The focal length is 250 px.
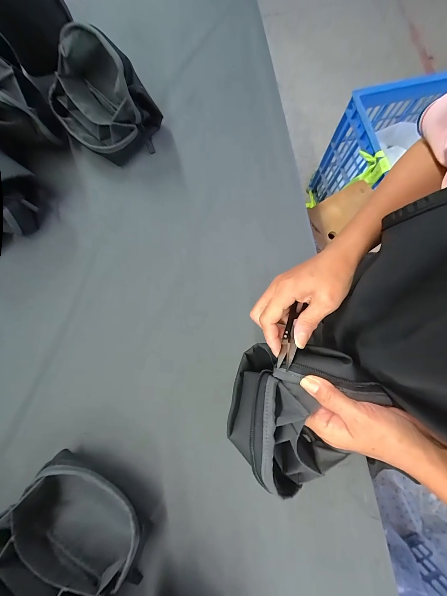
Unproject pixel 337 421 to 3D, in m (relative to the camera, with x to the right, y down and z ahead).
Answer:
(0.100, 0.109, 0.223)

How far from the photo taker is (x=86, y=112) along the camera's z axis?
1.449 feet

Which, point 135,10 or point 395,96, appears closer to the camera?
point 135,10

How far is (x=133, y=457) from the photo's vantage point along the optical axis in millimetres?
379

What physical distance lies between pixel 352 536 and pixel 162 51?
44.22 inches

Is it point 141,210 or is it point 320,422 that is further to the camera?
point 141,210

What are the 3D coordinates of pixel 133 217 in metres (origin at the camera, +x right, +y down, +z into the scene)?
(-0.168, -0.150, 0.470)

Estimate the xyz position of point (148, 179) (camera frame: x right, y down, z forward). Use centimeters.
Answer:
(-13.9, -21.9, 47.0)

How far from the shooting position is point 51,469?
0.318 meters

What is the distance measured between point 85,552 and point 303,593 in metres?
0.310

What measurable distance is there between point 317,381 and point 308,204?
1267 mm

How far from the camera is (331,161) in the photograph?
1090 mm

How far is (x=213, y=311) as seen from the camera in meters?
0.545

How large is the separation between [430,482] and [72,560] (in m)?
0.406

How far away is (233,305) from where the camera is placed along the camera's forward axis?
546 mm

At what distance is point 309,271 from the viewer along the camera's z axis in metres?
0.244

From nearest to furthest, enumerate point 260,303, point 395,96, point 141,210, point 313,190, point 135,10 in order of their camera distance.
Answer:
point 260,303
point 141,210
point 135,10
point 395,96
point 313,190

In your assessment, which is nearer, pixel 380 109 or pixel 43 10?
pixel 43 10

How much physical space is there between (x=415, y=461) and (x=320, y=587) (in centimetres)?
33.5

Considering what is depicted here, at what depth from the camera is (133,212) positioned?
0.467m

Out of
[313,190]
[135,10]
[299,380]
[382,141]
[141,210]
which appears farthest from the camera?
[313,190]

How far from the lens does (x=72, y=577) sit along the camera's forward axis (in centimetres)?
30.0

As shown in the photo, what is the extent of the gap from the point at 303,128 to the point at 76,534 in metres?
1.727
